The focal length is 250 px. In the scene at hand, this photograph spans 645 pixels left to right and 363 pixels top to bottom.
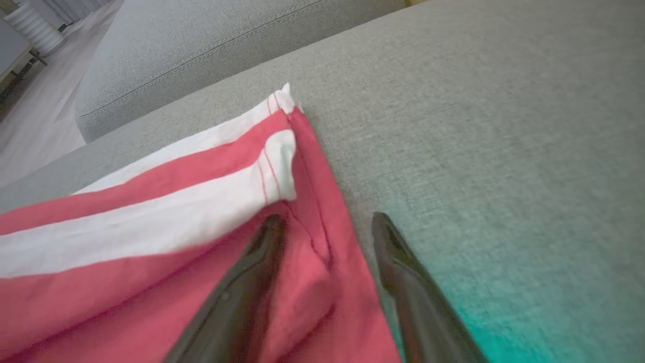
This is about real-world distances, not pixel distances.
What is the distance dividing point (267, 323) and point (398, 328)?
0.041 meters

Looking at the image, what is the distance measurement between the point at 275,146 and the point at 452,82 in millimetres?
97

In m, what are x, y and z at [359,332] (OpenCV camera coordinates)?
(0.011, 0.041, 0.077)

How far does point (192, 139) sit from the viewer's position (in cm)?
14.2

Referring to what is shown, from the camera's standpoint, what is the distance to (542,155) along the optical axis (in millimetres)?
94

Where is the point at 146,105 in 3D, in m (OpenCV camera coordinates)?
(-0.258, -0.141, 0.356)

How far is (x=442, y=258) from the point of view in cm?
8.4

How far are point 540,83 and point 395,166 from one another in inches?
3.20

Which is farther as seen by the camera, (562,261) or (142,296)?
(142,296)

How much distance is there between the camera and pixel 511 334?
0.070m

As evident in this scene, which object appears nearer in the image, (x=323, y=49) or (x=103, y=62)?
(x=323, y=49)

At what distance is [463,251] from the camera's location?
3.29 inches

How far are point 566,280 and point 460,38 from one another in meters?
0.142

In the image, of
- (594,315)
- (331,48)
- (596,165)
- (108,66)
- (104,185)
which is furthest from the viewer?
(108,66)

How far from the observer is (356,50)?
0.170 m

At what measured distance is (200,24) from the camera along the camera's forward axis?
339 mm

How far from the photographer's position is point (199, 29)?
0.337 meters

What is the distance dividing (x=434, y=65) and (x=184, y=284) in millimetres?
165

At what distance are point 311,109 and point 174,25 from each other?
35.8 centimetres

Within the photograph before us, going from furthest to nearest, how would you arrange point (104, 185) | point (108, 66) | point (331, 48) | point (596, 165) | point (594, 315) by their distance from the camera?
1. point (108, 66)
2. point (331, 48)
3. point (104, 185)
4. point (596, 165)
5. point (594, 315)

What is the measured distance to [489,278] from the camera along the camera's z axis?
3.07 inches

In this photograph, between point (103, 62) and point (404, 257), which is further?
point (103, 62)

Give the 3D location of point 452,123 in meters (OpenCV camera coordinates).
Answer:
(0.059, -0.036, 0.112)
